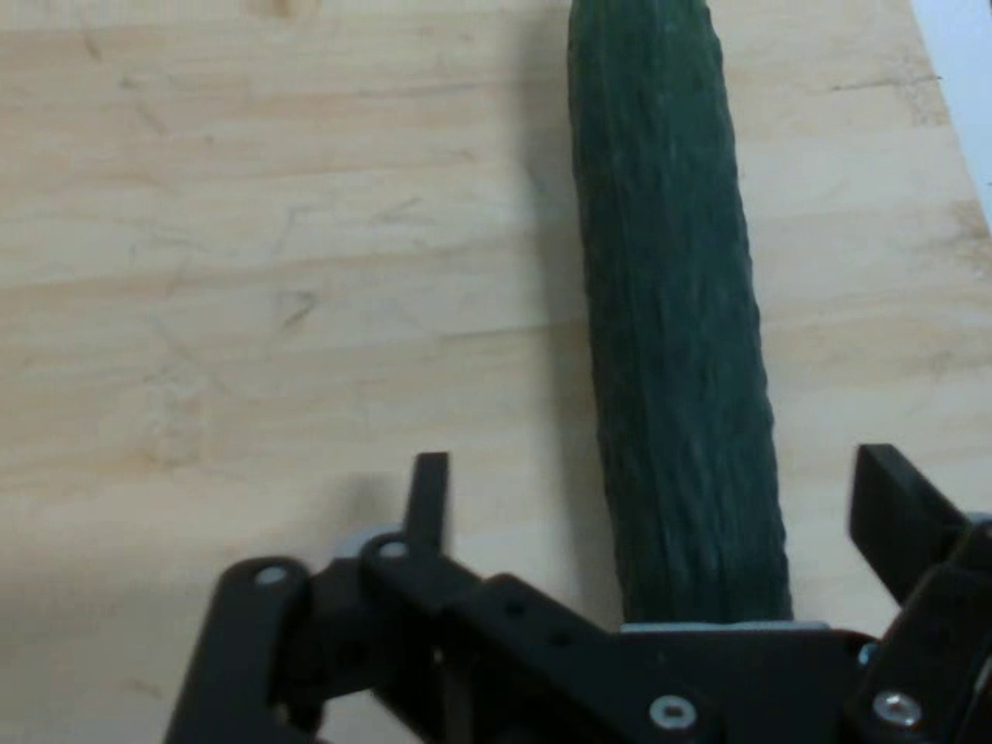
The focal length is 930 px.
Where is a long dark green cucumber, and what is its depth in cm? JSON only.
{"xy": [684, 409], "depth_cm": 19.1}
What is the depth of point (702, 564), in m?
0.183
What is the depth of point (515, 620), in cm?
11.2
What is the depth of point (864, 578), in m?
0.218
